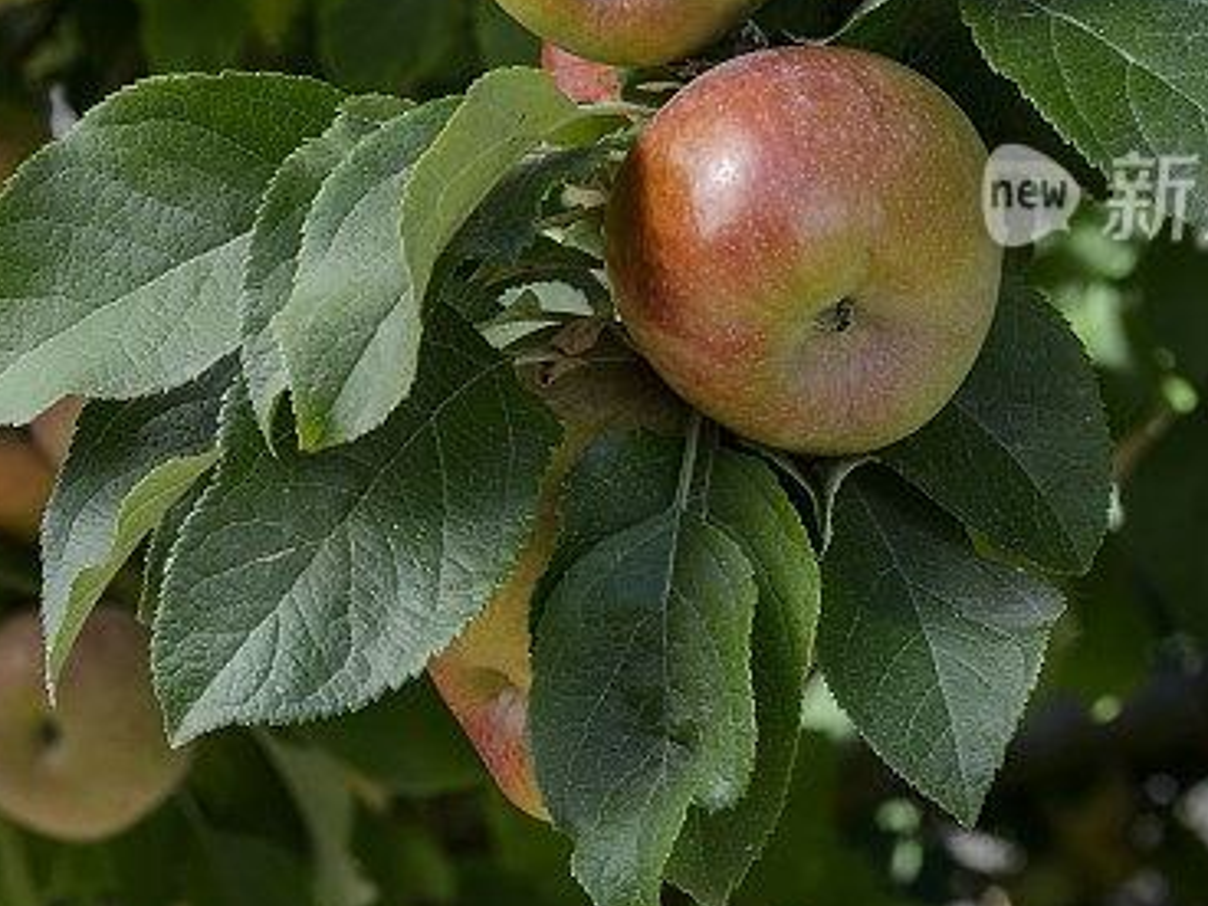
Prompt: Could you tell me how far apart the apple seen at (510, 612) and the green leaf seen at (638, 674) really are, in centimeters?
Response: 5.3 cm or so.

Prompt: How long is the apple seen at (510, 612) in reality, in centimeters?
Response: I'd put the apple seen at (510, 612) at 7.5 cm.

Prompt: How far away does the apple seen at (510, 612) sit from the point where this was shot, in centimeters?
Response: 63.5 cm, roughly.

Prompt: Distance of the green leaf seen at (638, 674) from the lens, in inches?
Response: 23.1 in or so.

